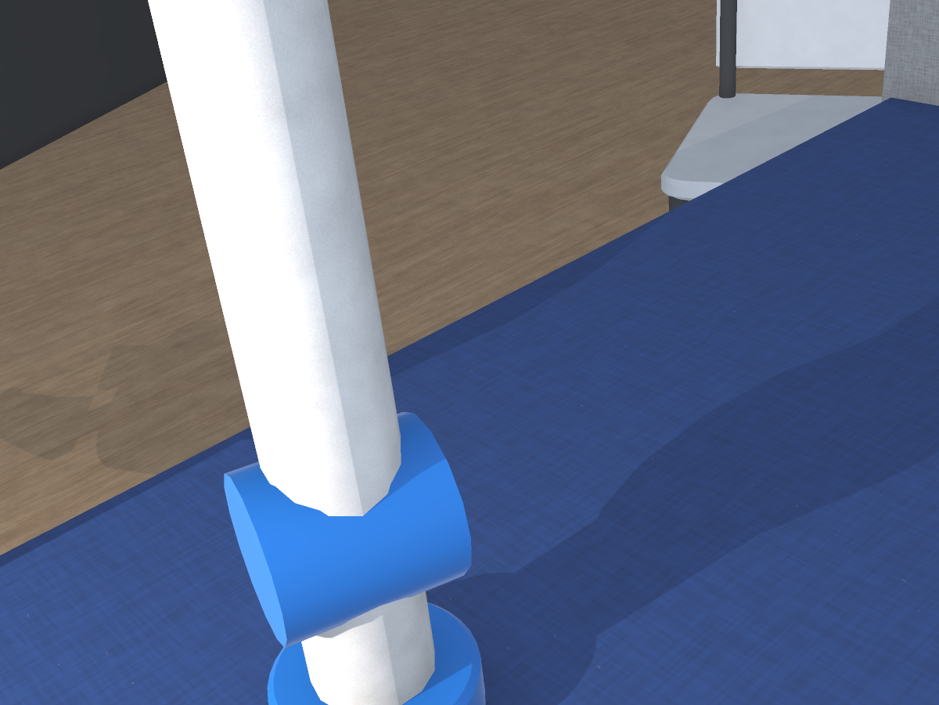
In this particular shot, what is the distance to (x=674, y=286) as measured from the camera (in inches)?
40.32

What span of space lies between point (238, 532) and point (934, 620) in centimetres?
39.1

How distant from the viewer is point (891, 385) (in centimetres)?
85.2

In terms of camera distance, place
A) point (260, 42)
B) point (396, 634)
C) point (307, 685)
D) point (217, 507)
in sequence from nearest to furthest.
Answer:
point (260, 42) < point (396, 634) < point (307, 685) < point (217, 507)

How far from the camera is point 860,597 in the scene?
66.3 centimetres

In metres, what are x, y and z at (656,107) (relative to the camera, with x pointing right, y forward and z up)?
(0.557, 3.373, 0.727)

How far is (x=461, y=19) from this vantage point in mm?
4550

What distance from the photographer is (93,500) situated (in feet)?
6.264

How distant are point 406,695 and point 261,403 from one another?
0.184 meters

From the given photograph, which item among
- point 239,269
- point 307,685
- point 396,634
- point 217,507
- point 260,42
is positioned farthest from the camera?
point 217,507

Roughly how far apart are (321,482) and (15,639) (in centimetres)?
31.6

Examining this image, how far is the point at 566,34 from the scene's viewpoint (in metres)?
4.195

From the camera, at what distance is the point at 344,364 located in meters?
0.485

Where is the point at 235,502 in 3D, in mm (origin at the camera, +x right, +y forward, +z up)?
(-111, 539, -71)

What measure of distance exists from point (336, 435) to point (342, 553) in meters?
0.057

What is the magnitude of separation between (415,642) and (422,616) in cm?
1.4

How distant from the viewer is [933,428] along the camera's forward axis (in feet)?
2.622

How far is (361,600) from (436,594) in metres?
0.179

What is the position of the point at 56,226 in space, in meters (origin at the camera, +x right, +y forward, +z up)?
(-1.098, 3.016, 0.334)

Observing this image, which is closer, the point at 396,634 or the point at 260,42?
the point at 260,42

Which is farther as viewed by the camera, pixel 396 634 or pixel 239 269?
pixel 396 634

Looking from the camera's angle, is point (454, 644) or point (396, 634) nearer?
point (396, 634)

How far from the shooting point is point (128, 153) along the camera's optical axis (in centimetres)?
349.3
